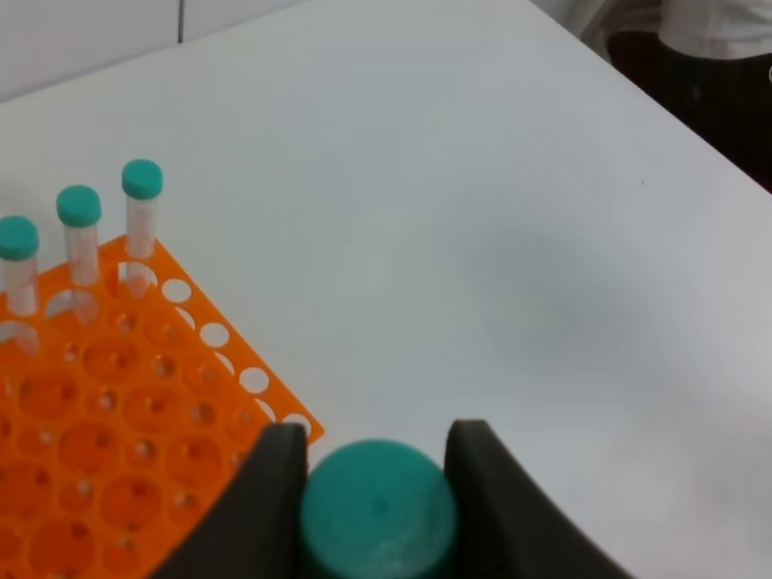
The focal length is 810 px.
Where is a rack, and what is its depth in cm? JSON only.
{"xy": [67, 451], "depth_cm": 40.3}
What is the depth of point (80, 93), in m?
0.581
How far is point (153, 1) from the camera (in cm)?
57.3
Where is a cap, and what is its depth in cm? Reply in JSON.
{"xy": [380, 517], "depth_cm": 10.2}
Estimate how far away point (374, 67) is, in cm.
67.0
